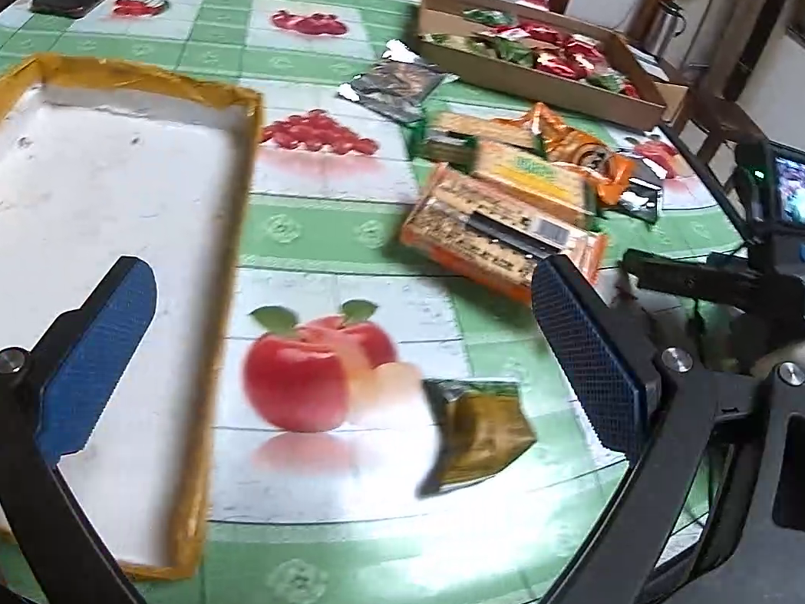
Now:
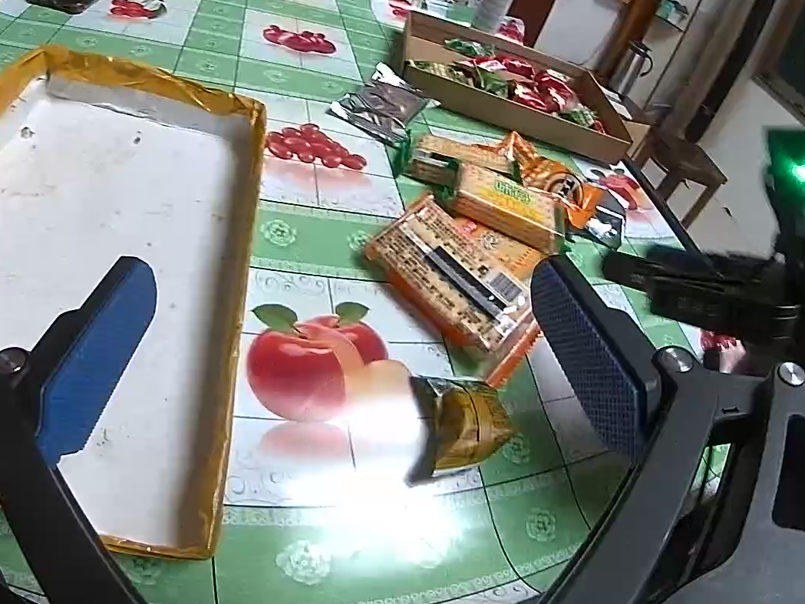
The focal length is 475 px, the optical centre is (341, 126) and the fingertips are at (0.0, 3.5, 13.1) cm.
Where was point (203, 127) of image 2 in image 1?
[202, 122]
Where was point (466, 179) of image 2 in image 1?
[484, 157]
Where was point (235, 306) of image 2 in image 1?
[222, 312]
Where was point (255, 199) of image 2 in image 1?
[249, 195]
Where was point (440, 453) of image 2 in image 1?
[450, 466]
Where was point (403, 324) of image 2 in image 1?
[416, 321]
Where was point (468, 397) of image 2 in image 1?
[483, 402]
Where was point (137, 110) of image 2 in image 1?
[135, 110]
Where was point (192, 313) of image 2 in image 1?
[187, 317]
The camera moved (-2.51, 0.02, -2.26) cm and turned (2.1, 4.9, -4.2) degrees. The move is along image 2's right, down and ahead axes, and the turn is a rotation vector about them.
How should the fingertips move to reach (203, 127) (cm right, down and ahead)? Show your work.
Match in image 1: (202, 122)
Lens distortion: small
Without the rotation = (202, 122) rotated by (-2.1, -4.9, 4.2) degrees = (157, 128)
Parallax in x = 157 − 203 = -46 px
Pixels from centre = 157 − 341 = -184 px
Depth = (focal length × move right − pixels from centre × move ahead) ÷ parallax = (475 × (-2.51) − (-184) × (-2.26)) ÷ (-46) = (-1192.25 − 415.84) ÷ (-46) = -1608.09 ÷ (-46) = 35.0 cm
Right of the camera ≈ -10.5 cm
Down from the camera ≈ 0.1 cm
Offset = (right, down, depth) − fingertips = (-10.5, 0.1, 35.0) − (0.0, 3.5, 13.1) = (-10.5, -3.4, 21.9) cm
If I closed now, would that point be between the fingertips? no
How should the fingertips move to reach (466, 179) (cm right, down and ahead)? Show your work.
Match in image 1: (484, 157)
Lens distortion: small
Without the rotation = (484, 157) rotated by (-2.1, -4.9, 4.2) degrees = (438, 182)
Parallax in x = 438 − 466 = -28 px
Pixels from centre = 438 − 341 = 97 px
Depth = (focal length × move right − pixels from centre × move ahead) ÷ parallax = (475 × (-2.51) − 97 × (-2.26)) ÷ (-28) = (-1192.25 − (-219.22)) ÷ (-28) = -973.03 ÷ (-28) = 34.8 cm
Right of the camera ≈ 9.4 cm
Down from the camera ≈ 4.0 cm
Offset = (right, down, depth) − fingertips = (9.4, 4.0, 34.8) − (0.0, 3.5, 13.1) = (9.4, 0.5, 21.7) cm
If I closed now, would that point be between the fingertips? no
